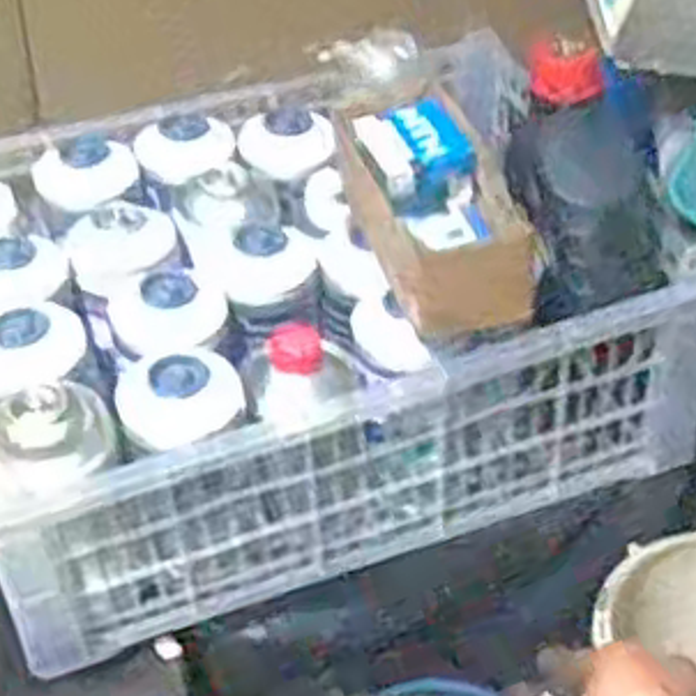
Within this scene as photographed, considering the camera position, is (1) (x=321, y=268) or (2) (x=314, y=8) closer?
(1) (x=321, y=268)

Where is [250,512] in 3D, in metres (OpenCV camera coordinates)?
(-0.053, 0.090, 0.708)

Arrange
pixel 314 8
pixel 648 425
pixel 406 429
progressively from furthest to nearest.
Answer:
pixel 314 8
pixel 648 425
pixel 406 429

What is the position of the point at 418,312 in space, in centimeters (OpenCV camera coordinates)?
(3.7, -1.8, 68.1)

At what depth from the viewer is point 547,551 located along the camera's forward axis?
82.2 centimetres

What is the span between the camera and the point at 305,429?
671 mm

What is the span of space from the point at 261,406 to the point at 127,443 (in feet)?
0.240

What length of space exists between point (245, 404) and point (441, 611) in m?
0.221

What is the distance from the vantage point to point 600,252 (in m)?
0.705

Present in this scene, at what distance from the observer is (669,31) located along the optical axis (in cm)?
74.2

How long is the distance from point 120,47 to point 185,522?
359 mm

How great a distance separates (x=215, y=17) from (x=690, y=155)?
354mm

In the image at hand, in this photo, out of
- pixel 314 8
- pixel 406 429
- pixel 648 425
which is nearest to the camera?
pixel 406 429

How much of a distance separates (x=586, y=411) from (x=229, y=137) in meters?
0.286

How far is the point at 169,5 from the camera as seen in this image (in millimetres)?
899

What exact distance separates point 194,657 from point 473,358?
10.11 inches

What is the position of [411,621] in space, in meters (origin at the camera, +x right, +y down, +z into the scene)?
(0.040, 0.173, 0.814)

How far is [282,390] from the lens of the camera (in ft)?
2.286

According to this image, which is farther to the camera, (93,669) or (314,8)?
(314,8)

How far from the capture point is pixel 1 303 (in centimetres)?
73.4

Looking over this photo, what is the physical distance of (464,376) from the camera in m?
0.705

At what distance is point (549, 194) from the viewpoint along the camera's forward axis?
70.5cm

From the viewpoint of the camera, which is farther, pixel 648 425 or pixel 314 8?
pixel 314 8
